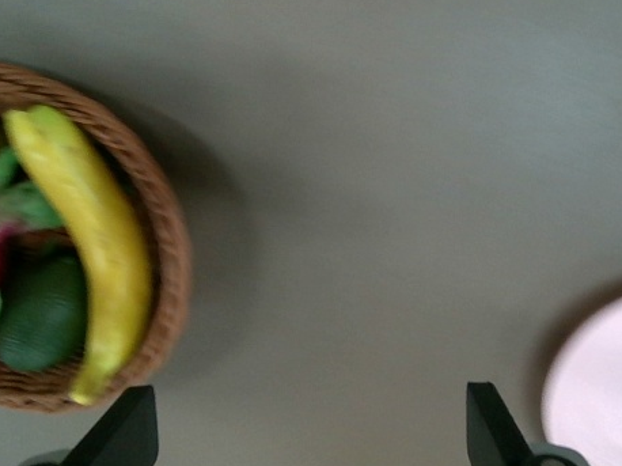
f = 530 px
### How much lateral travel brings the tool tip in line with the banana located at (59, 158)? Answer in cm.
left: 16.5 centimeters

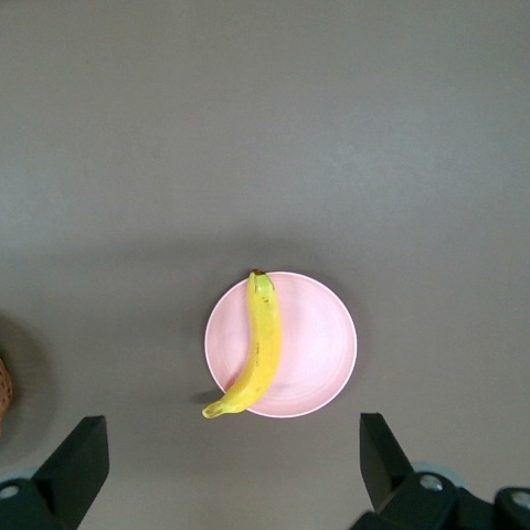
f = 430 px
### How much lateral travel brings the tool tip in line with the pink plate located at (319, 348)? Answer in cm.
right: 9.1 centimeters

